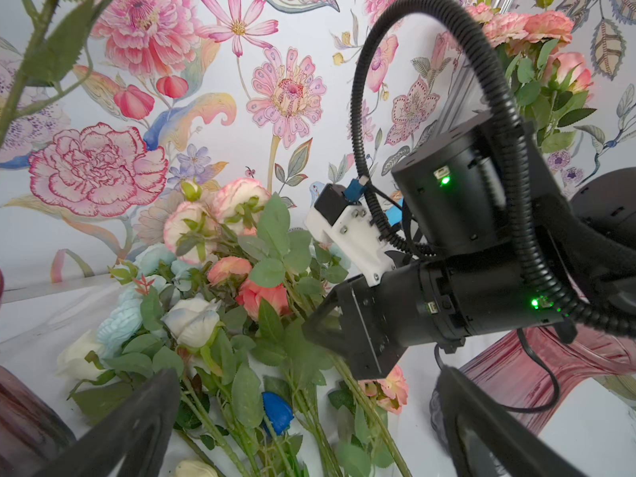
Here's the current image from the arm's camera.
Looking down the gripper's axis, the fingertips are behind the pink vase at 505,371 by 13 centimetres.
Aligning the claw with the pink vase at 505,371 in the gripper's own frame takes 21 centimetres right and 17 centimetres down.
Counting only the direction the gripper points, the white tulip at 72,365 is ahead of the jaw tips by 13 centimetres.
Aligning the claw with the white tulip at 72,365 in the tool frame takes 25 centimetres left and 15 centimetres down.
